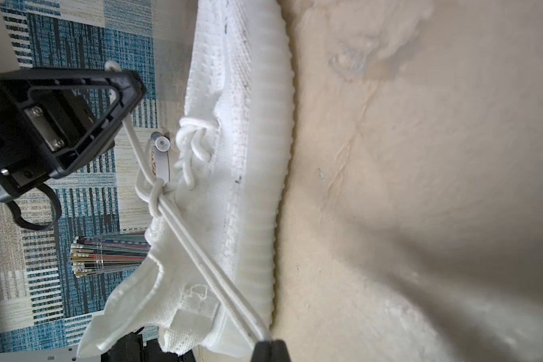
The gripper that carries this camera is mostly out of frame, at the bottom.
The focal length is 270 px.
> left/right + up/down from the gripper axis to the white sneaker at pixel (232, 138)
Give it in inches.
Left 0.7 inches, up 2.0 inches.
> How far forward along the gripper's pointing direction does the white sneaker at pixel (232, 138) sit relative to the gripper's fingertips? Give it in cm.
About 8.9 centimetres.
